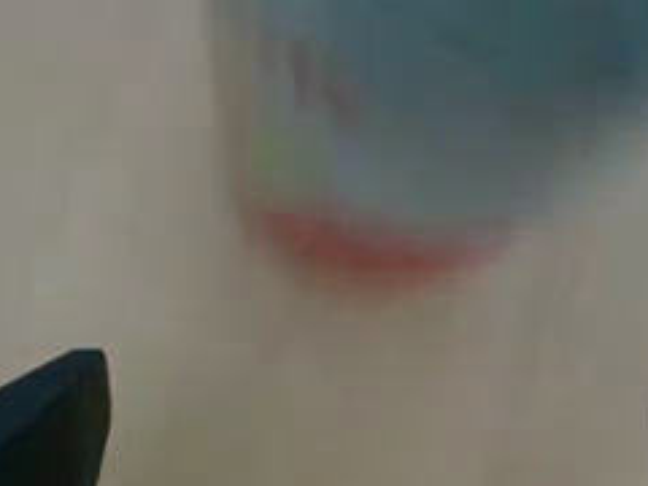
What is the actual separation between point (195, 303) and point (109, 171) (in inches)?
1.29

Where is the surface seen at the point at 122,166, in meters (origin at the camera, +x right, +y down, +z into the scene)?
(-0.042, -0.016, 0.179)

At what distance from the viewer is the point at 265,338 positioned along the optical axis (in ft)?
0.574

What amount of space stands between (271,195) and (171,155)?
0.022m

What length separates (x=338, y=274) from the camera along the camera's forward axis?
17.9cm

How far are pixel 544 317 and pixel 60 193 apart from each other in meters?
0.102

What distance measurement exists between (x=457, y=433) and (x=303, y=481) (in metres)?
0.032

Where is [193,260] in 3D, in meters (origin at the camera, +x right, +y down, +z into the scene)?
(-0.027, 0.004, 0.177)

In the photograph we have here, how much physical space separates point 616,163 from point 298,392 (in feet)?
0.278

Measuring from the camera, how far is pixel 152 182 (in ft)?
0.588

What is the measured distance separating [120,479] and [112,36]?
0.091 m

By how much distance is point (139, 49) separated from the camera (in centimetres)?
18.5

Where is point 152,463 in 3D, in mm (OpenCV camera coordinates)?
(-33, 42, 168)

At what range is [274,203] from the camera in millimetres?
181

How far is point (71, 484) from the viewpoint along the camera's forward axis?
0.093 meters

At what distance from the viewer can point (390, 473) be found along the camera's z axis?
0.172 meters

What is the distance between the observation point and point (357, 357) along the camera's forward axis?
0.578 ft

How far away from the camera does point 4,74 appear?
7.12 inches
